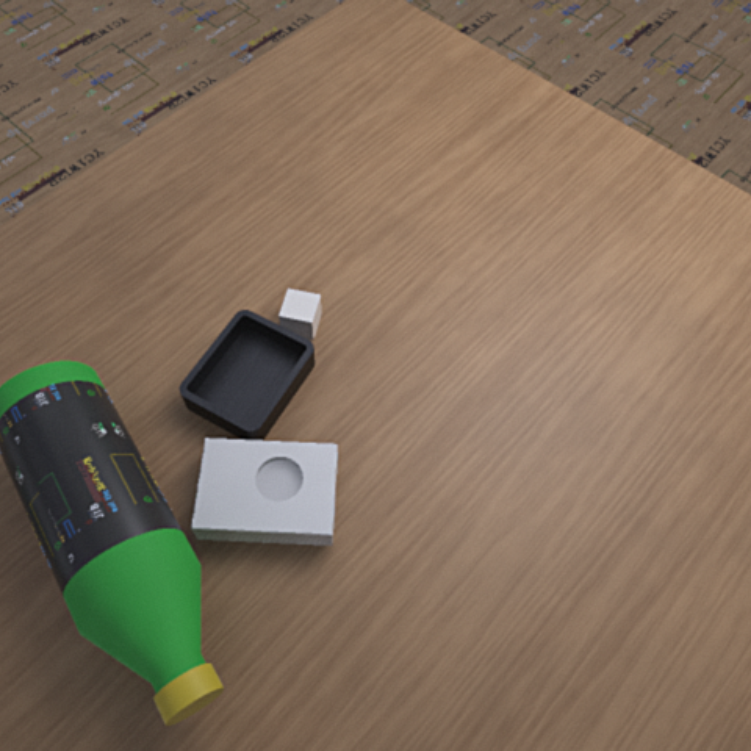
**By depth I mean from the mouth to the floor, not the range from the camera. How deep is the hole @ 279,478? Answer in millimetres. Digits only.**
5

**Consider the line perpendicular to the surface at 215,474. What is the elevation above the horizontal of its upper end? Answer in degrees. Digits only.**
90

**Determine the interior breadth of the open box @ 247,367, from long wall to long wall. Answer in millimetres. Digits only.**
49

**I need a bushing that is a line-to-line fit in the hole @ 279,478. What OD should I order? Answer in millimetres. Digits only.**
27

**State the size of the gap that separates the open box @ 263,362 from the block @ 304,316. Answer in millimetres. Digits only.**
5

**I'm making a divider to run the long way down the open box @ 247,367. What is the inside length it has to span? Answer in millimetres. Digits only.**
64

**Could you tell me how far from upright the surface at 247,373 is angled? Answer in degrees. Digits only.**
90

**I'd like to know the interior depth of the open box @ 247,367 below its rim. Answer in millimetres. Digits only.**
15

